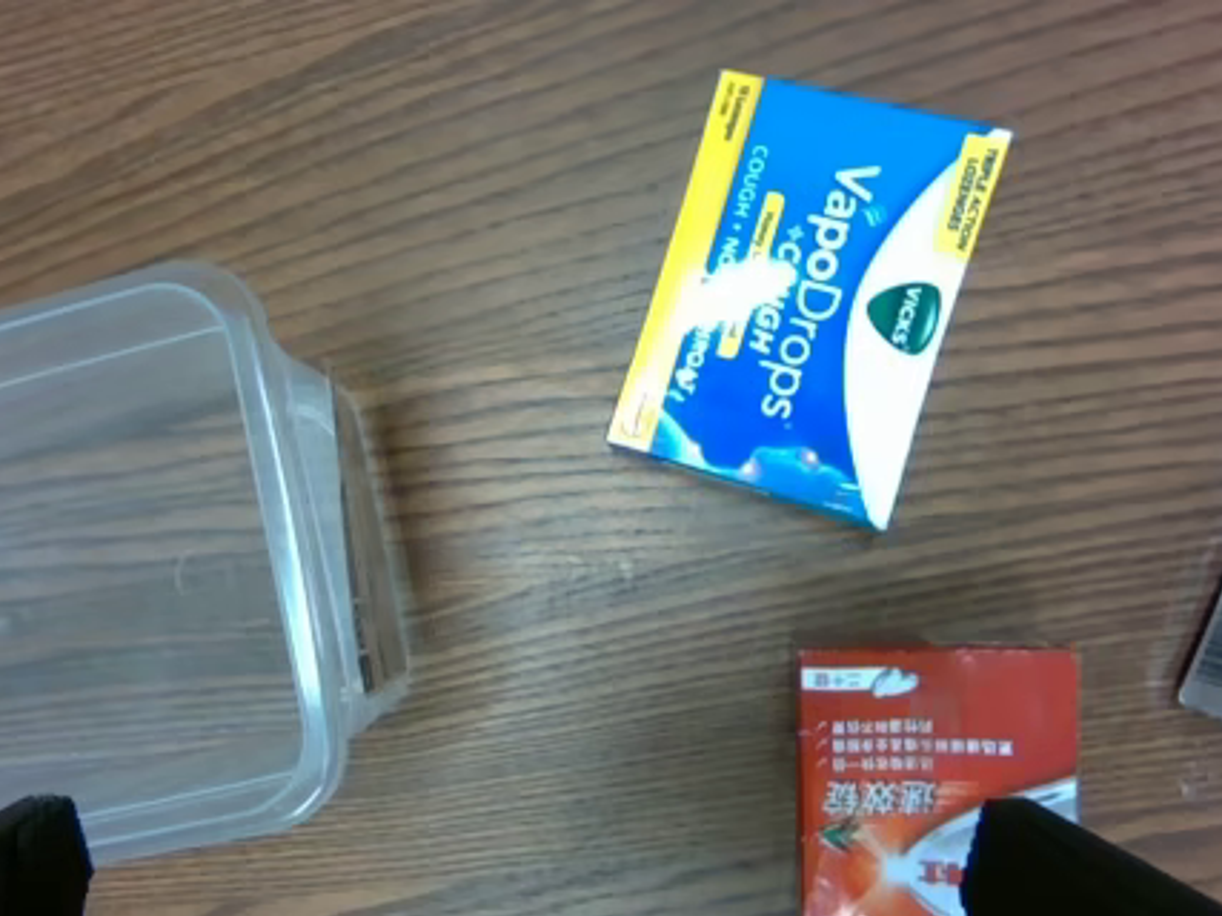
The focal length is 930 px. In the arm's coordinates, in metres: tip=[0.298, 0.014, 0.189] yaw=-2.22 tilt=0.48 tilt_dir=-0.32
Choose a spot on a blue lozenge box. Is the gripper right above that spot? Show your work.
Blue lozenge box: pixel (842, 184)
Going straight down, the gripper lands at: (619, 636)
Gap right in the image ≈ 0.062 m
Gap up in the image ≈ 0.130 m
Image right, in the arm's axes = (cos(yaw), sin(yaw)) = (cos(-2.22), sin(-2.22)) = (-0.605, -0.797)
Image up, in the arm's axes = (-sin(yaw), cos(yaw)) = (0.797, -0.605)
Move = gap right × image right + gap up × image up = 0.062 × (-0.605, -0.797) + 0.130 × (0.797, -0.605) = (0.066, -0.128) m
New position = tip + move = (0.298, 0.014) + (0.066, -0.128) = (0.364, -0.114) m
Length of the move = √(0.066² + (-0.128)²) = 0.144 m
Lined up (within 0.02 m)? 0.144 ≥ 0.02, so no
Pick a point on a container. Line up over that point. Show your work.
Container: pixel (1, 571)
Going straight down, the gripper lands at: (619, 636)
Gap right in the image ≈ -0.223 m
Gap up in the image ≈ 0.017 m
Image right, in the arm's axes = (cos(yaw), sin(yaw)) = (cos(-2.22), sin(-2.22)) = (-0.605, -0.797)
Image up, in the arm's axes = (-sin(yaw), cos(yaw)) = (0.797, -0.605)
Move = gap right × image right + gap up × image up = -0.223 × (-0.605, -0.797) + 0.017 × (0.797, -0.605) = (0.148, 0.167) m
New position = tip + move = (0.298, 0.014) + (0.148, 0.167) = (0.446, 0.181) m
Length of the move = √(0.148² + 0.167²) = 0.223 m
Lined up to begin with (within 0.02 m)? 0.223 ≥ 0.02, so no
